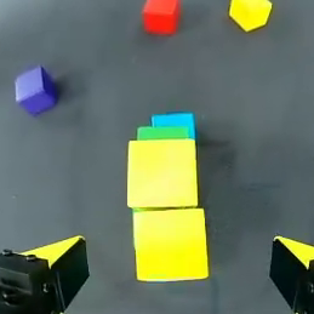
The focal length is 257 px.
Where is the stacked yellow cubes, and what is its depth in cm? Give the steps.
Position in the image: (162, 171)
Edge pixels: (133, 213), (197, 206)
Apparent size = sqrt((197 - 133)^2 + (213 - 206)^2) = 64 px
True size: about 2.8 cm
Distance from the camera = focal length * true size / apparent size = 257 * 2.8 / 64 = 11.2 cm
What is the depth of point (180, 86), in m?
0.226
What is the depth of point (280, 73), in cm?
23.1
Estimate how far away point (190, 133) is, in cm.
17.9
